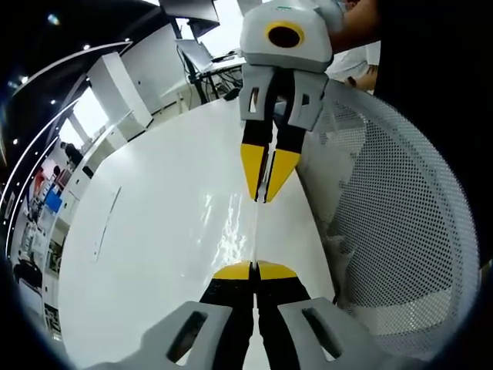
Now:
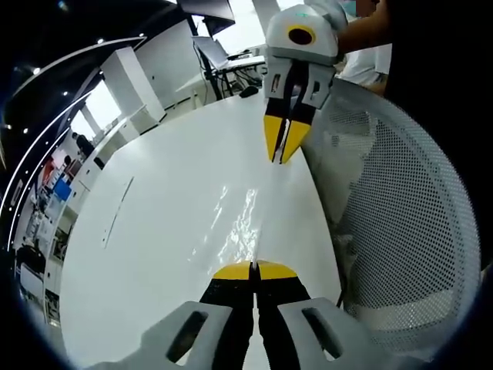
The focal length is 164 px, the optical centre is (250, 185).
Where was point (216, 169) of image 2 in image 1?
[202, 174]
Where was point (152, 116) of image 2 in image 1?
[139, 122]
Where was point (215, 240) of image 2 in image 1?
[204, 247]
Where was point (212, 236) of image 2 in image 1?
[201, 243]
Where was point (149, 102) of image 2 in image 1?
[135, 107]
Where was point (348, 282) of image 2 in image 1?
[342, 282]
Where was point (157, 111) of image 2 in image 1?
[144, 116]
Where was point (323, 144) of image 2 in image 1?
[310, 144]
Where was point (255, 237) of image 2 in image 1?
[244, 242]
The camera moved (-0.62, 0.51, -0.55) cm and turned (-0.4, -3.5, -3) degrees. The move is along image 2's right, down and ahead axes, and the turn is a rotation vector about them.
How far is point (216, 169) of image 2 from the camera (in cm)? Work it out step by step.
Match in image 1: (202, 174)
Lens distortion: small
Without the rotation = (202, 174) rotated by (0.4, 3.5, 3) degrees = (213, 171)
Shift in x = 213 - 216 = -3 px, too small to triangulate
Estimated depth ≈ 38.7 cm
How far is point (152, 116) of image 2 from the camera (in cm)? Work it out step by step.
Match in image 1: (139, 122)
Lens distortion: too large to triangulate
Estimated depth ≈ 334.9 cm
